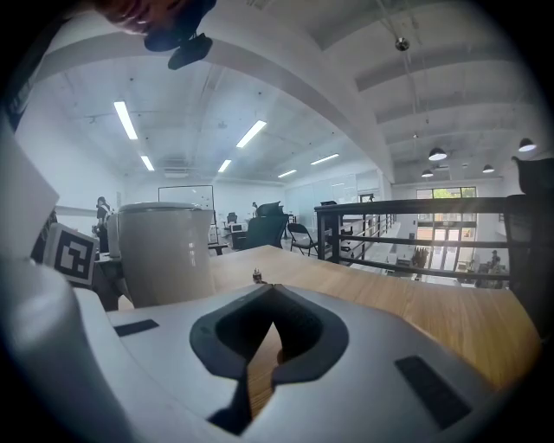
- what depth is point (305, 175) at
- ~6063 millimetres.
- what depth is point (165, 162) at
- ~3970 millimetres.
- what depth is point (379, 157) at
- ~2865 millimetres.
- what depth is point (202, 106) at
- ~2119 millimetres.
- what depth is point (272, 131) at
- ~3840 millimetres.
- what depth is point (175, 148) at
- ~3427 millimetres.
